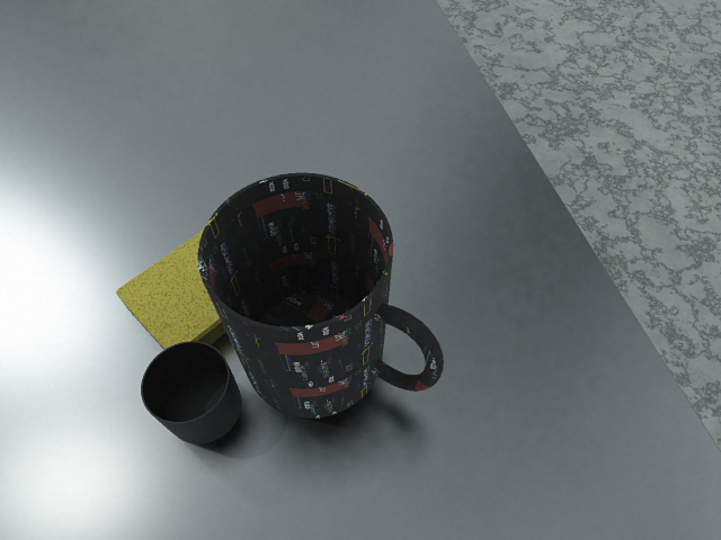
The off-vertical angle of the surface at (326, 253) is 0 deg.
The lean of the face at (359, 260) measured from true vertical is 0 deg.
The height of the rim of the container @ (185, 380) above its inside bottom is 4.3 cm.
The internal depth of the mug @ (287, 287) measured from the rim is 12.5 cm.
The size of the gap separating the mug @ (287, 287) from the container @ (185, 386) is 0.7 cm.
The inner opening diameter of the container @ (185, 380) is 5.0 cm.
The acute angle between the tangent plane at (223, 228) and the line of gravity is 0 deg.
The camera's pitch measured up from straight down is 33 deg.
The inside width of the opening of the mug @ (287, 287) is 9.4 cm.
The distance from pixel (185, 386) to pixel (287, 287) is 9.7 cm.
